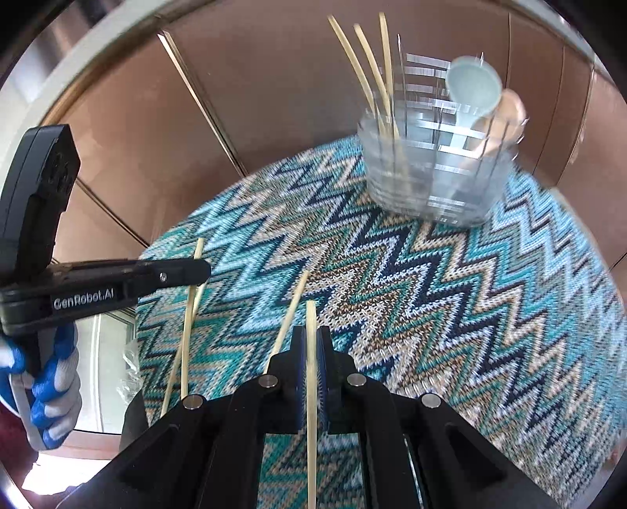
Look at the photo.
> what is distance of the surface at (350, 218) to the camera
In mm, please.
approximately 253 mm
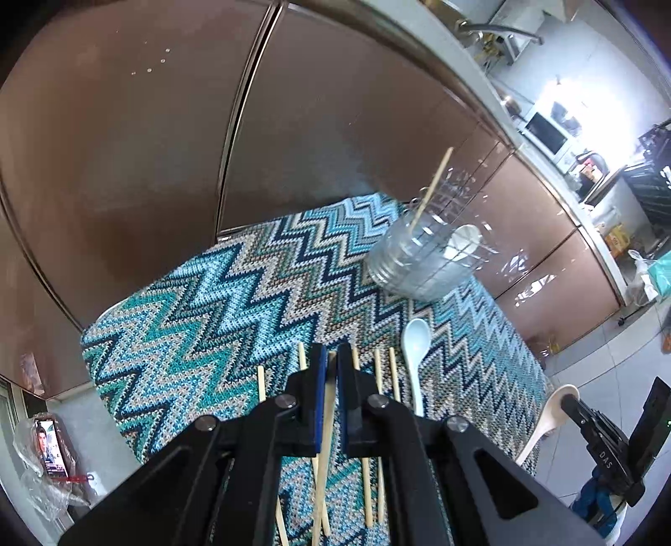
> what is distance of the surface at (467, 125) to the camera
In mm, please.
approximately 457 mm
